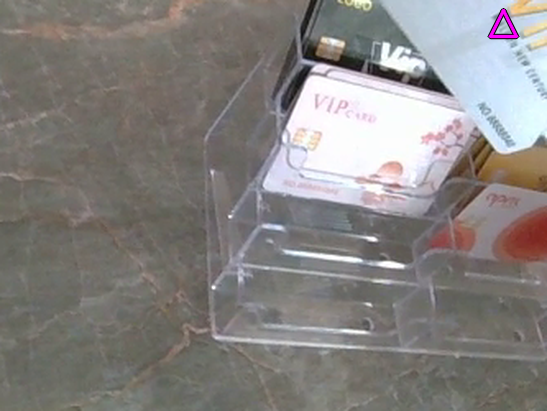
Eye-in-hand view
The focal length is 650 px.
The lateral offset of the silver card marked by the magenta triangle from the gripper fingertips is 2.5 inches to the right.
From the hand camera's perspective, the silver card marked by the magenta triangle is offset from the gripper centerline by 1.1 inches up.
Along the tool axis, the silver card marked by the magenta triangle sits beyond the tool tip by 3.6 inches.
